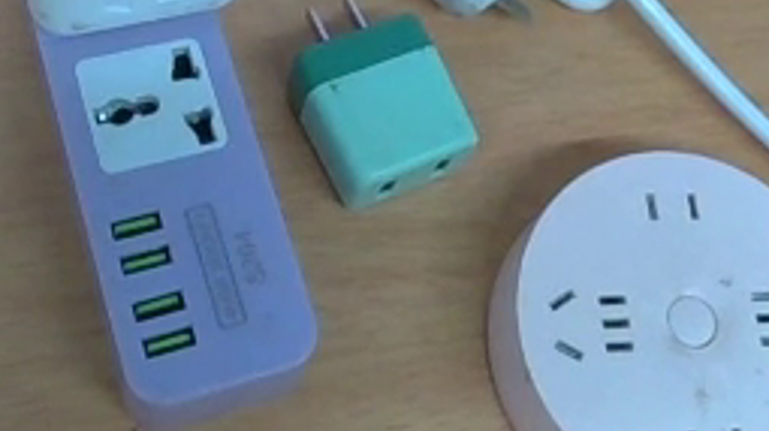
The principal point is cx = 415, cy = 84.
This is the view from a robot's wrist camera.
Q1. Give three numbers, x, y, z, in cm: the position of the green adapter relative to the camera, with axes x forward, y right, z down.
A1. (33.4, -1.1, 0.3)

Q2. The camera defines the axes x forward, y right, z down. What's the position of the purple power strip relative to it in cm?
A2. (29.3, -5.2, 5.5)

